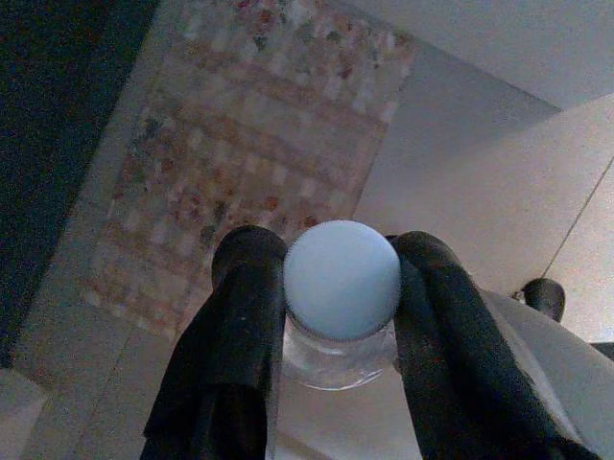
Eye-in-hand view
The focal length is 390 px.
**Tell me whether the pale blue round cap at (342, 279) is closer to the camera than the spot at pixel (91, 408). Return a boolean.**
True

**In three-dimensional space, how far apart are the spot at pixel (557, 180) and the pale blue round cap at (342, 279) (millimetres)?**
704 mm

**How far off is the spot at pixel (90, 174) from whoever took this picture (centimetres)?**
70.8 cm

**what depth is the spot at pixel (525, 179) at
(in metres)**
0.658 m

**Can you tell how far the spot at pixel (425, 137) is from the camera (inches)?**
26.3 in

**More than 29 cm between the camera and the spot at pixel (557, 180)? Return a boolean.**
True

